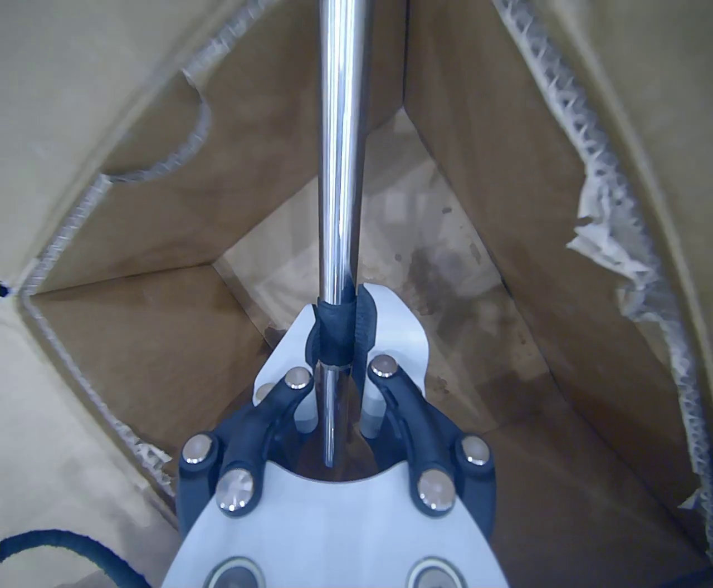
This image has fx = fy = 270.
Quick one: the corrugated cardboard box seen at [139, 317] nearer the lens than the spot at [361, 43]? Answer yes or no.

No

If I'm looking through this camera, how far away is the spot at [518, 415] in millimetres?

Around 247 mm

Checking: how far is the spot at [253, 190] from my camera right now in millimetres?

Around 184 mm

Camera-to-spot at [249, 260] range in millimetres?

Around 259 mm

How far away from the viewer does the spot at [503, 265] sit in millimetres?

Around 200 mm

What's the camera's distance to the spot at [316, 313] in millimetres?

Around 119 mm

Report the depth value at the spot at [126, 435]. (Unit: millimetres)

Around 139 mm

